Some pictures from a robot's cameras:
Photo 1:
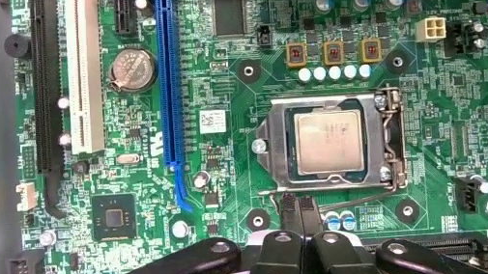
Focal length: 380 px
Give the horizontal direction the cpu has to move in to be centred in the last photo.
Left

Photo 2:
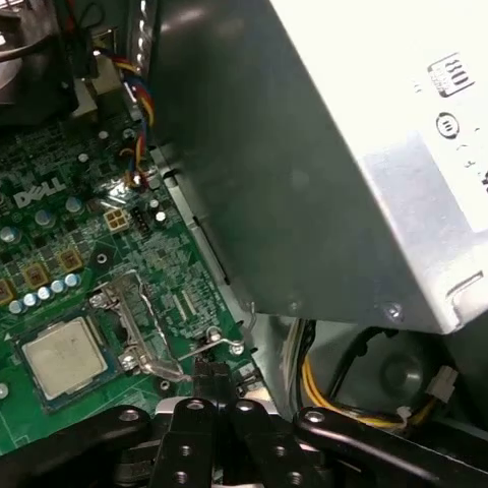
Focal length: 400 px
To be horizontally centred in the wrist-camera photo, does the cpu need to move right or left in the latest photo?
Right

